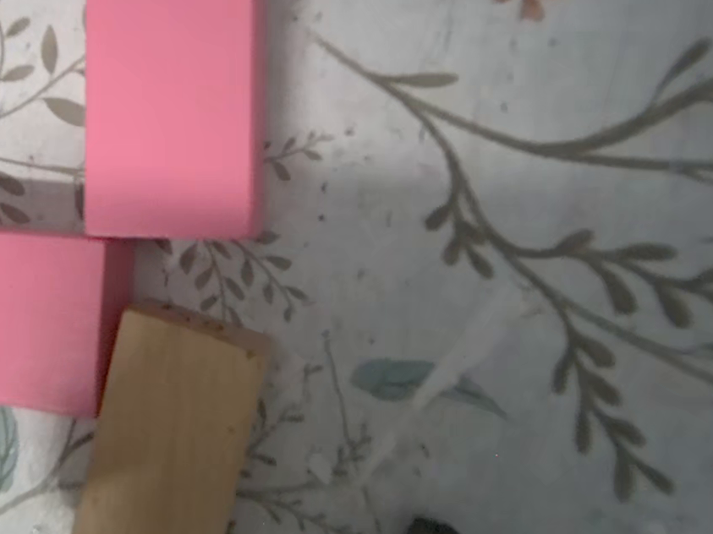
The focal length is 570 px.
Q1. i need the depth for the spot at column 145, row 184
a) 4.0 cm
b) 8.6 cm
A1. b) 8.6 cm

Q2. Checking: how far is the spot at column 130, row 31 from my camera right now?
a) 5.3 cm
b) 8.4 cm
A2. b) 8.4 cm

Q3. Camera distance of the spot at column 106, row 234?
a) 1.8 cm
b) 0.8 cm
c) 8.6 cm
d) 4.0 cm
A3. c) 8.6 cm

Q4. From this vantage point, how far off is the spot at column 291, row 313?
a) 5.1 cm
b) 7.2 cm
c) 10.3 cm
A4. c) 10.3 cm

